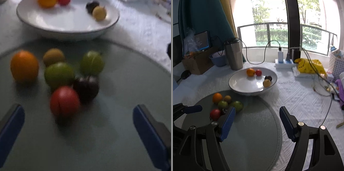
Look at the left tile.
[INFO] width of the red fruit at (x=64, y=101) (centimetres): 2.7
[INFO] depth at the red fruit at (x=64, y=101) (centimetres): 13.3
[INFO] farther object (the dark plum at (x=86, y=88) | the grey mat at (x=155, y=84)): grey mat
